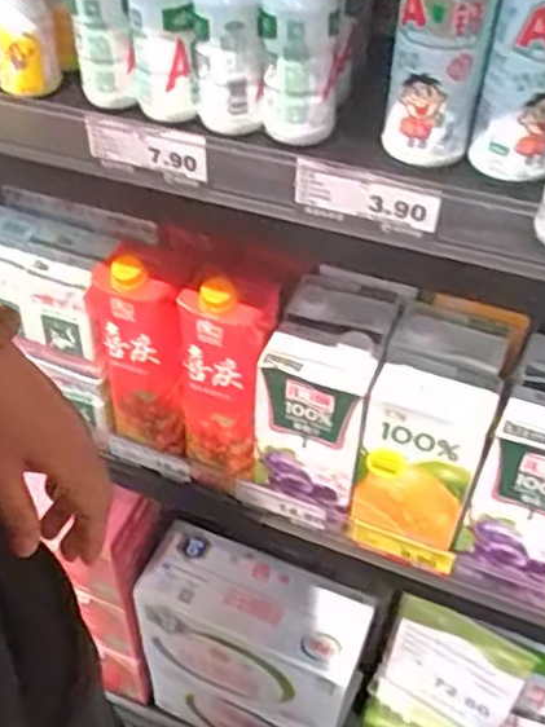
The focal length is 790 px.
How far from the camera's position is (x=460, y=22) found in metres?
0.477

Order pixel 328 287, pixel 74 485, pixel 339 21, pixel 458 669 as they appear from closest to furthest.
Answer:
1. pixel 74 485
2. pixel 339 21
3. pixel 328 287
4. pixel 458 669

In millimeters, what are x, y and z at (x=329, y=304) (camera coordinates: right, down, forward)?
(48, -50, 685)

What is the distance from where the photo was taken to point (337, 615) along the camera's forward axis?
90.5 cm

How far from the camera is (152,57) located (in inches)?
22.06

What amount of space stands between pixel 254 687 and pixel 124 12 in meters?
0.757

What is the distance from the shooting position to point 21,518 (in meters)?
0.457

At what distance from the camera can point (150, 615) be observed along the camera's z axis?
3.075ft

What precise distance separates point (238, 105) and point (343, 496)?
1.123 ft

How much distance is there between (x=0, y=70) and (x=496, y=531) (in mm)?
537

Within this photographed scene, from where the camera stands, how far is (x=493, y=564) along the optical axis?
68.6cm

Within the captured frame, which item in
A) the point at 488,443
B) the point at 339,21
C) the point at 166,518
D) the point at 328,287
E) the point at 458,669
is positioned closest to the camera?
the point at 339,21

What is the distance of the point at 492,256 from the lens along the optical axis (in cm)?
48.4

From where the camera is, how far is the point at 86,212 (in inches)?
31.43

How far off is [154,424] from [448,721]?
52.3cm

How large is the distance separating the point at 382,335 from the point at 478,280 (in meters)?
0.171

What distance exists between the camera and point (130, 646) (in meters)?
1.026

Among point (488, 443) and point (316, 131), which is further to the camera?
point (488, 443)

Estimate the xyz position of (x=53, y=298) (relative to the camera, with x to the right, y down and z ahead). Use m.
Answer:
(-0.193, -0.057, 0.689)

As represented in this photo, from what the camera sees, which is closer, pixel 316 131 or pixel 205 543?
pixel 316 131

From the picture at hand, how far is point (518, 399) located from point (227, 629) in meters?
0.454

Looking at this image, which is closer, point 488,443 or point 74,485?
point 74,485

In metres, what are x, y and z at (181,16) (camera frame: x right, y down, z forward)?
(-0.061, -0.233, 0.536)
